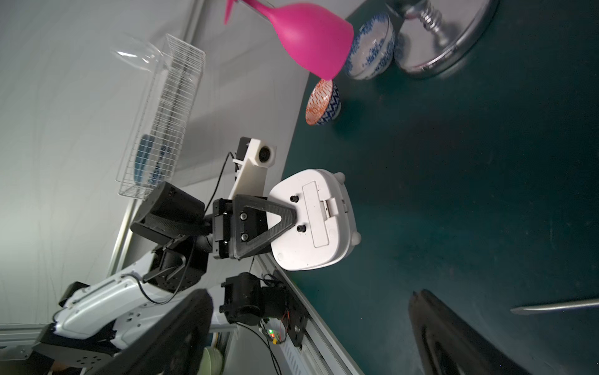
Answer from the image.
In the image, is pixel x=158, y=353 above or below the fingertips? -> below
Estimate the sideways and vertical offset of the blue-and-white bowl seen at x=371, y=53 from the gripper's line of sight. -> right: 123 millimetres, then up: 115 millimetres
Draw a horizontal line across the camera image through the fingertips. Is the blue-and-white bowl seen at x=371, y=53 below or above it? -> above
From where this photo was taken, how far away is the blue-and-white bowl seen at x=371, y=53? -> approximately 393 millimetres
